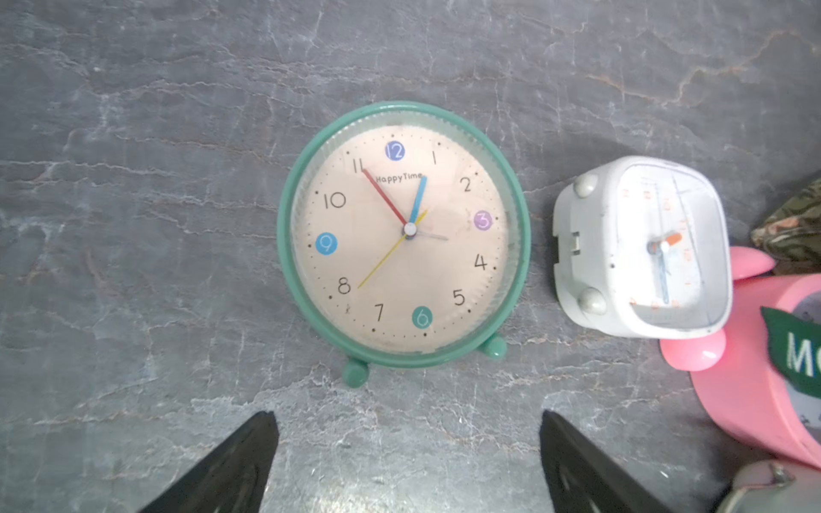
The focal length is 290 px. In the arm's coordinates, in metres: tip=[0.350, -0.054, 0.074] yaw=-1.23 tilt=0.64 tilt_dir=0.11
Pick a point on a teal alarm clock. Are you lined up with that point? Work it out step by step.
Teal alarm clock: at (404, 234)
Going straight down, the gripper lands at: (388, 373)
Offset right in the image ≈ 0.004 m
Offset up in the image ≈ 0.069 m
Image right, in the arm's axes = (cos(yaw), sin(yaw)) = (cos(-1.23), sin(-1.23)) = (0.334, -0.942)
Image up, in the arm's axes = (-sin(yaw), cos(yaw)) = (0.942, 0.334)
Move = offset right × image right + offset up × image up = 0.004 × (0.334, -0.942) + 0.069 × (0.942, 0.334) = (0.066, 0.019) m
Target = tip + move = (0.350, -0.054) + (0.066, 0.019) = (0.416, -0.035) m
Length of the move = √(0.066² + 0.019²) = 0.069 m
Lined up (within 0.02 m)? 0.069 ≥ 0.02, so no
